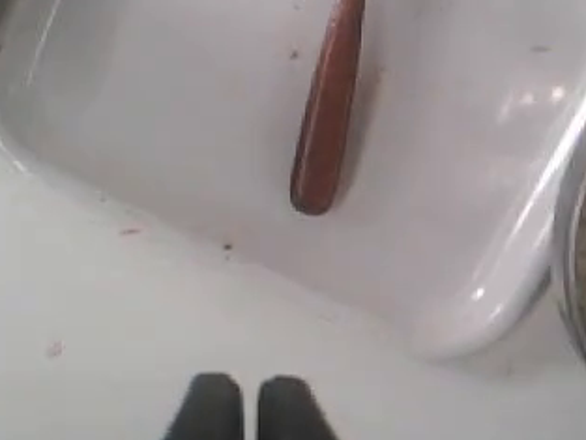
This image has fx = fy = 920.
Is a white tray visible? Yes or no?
yes
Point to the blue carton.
no blue carton visible
